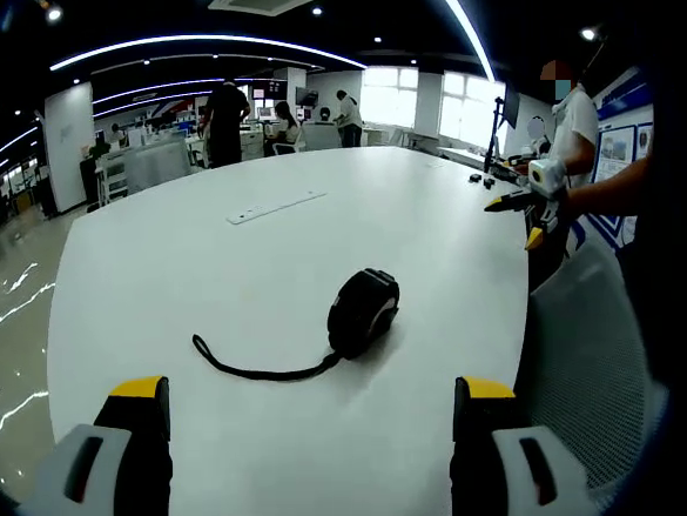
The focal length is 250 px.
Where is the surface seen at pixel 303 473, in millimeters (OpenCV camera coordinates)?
(-29, 177, 145)

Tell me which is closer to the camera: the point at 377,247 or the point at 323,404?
the point at 323,404

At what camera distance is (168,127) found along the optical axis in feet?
13.482

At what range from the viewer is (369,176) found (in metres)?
0.928

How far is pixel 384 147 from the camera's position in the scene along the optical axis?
6.254ft

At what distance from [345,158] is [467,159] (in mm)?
3131

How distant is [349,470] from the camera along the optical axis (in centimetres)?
15.1

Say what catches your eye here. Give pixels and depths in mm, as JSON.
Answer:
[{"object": "tape measure", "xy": [363, 312], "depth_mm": 228}]

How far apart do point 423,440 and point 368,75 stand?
24.840ft

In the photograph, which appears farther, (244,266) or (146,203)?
(146,203)

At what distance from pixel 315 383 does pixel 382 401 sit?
0.229ft

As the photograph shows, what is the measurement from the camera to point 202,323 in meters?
0.265

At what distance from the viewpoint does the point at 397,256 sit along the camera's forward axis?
17.51 inches

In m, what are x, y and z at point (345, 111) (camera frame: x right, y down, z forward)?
(0.094, -2.855, 4.222)

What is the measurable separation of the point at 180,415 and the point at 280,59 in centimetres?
712.2

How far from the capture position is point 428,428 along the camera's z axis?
0.617ft

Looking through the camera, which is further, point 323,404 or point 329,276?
point 329,276

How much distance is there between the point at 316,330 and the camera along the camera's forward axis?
283 mm
